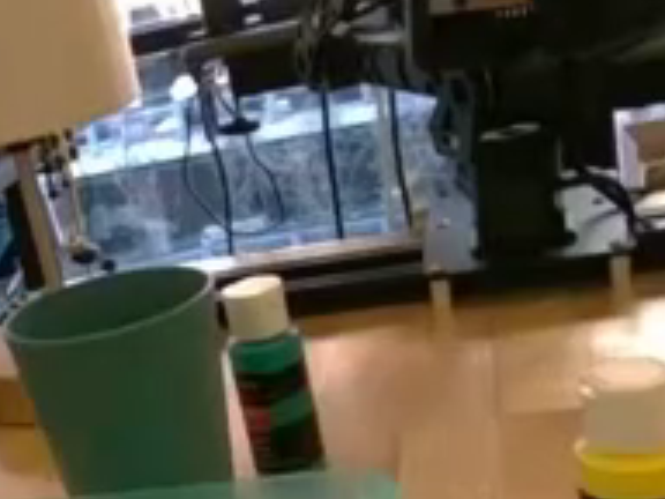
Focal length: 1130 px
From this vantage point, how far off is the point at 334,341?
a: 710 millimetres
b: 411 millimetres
a
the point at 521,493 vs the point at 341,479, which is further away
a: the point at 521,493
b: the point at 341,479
a
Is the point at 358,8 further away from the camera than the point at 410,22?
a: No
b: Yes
b
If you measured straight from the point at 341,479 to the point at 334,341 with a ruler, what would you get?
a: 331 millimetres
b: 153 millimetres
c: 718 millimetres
a
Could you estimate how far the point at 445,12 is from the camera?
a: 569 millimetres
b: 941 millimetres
a
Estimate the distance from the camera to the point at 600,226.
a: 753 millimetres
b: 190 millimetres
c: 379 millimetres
a
